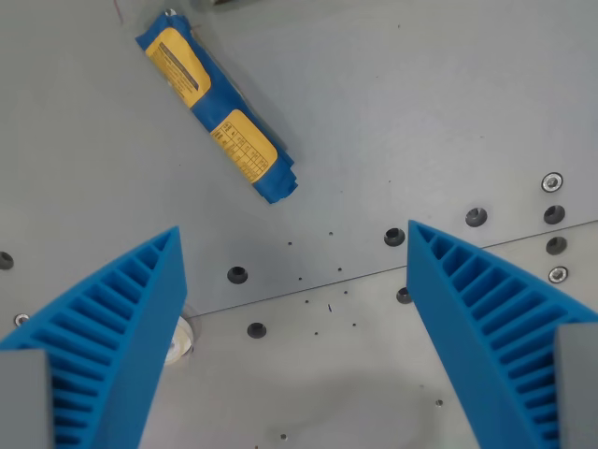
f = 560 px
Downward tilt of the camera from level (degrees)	65 deg
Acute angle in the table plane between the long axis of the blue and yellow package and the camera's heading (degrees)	33 deg
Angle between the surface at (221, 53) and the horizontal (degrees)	0 deg
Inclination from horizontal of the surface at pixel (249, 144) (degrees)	26 deg
